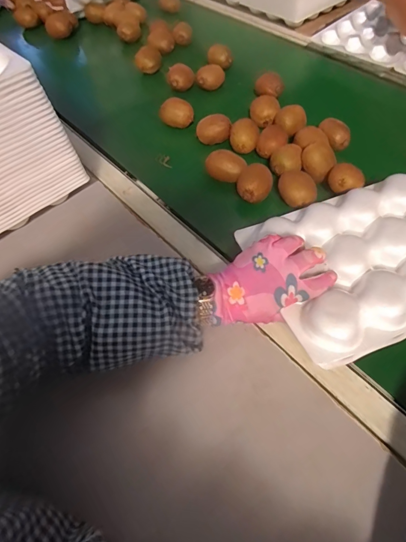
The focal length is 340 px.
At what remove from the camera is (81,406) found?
40.0 centimetres

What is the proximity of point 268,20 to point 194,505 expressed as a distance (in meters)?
1.128

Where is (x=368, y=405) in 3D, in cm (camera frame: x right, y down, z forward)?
(17.6, 14.1, 35.2)

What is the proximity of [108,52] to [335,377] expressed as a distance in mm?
1172

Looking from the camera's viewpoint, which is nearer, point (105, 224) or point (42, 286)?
point (42, 286)

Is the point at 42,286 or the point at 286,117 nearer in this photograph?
the point at 42,286

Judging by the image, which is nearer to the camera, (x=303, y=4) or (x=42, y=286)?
(x=42, y=286)

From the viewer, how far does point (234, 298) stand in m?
0.377

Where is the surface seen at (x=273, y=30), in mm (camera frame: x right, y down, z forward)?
(197, -669, 892)

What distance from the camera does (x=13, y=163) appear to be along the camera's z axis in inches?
17.96

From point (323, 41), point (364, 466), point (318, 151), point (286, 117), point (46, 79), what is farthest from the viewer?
point (46, 79)

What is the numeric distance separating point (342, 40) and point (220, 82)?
36.3cm

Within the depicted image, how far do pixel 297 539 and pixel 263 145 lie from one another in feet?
1.722

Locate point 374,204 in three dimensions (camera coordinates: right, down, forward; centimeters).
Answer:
(23.8, -9.3, 44.5)

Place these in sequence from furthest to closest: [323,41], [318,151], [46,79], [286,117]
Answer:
[46,79] > [323,41] > [286,117] > [318,151]

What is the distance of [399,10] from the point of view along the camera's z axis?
0.705 m

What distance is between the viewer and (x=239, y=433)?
344mm

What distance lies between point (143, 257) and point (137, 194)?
0.208 metres

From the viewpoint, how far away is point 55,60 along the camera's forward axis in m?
1.096

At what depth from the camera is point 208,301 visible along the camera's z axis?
375mm

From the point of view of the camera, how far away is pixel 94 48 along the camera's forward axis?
107.2cm

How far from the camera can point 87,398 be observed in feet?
1.309

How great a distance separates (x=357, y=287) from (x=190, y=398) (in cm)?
22.4
